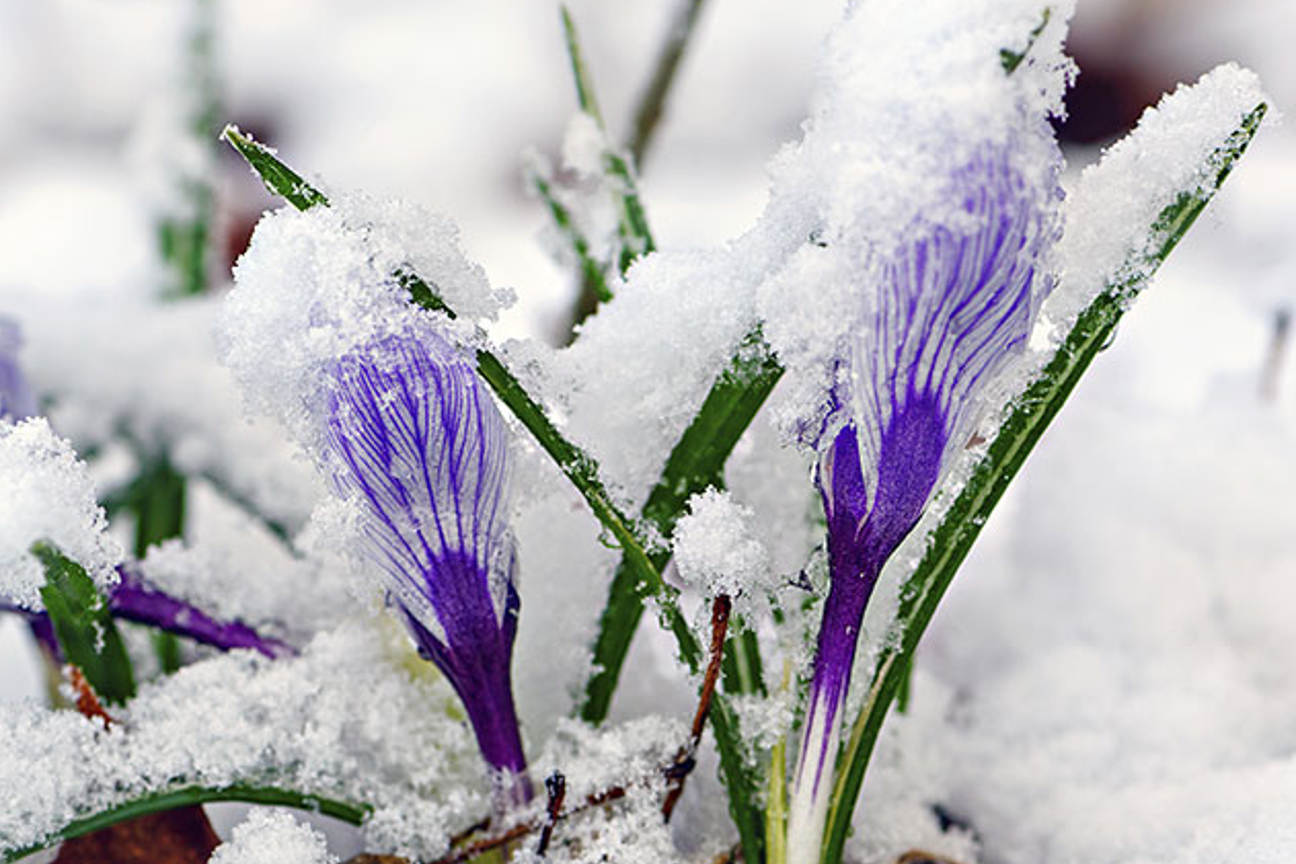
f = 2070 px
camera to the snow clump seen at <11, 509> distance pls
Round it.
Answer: 20cm
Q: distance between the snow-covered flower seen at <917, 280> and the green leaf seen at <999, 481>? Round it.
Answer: 3cm
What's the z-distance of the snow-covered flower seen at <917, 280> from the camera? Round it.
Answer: 20cm
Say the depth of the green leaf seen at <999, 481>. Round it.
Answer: 21cm
